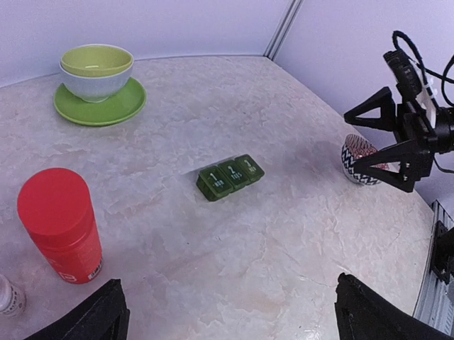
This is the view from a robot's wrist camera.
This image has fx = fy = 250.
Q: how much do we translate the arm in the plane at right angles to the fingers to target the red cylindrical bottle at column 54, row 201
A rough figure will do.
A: left by 11 cm, then up by 1 cm
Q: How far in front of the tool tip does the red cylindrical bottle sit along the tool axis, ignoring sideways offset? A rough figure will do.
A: 5 cm
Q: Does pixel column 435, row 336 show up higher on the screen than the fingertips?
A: no
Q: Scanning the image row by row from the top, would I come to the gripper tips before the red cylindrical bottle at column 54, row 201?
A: no
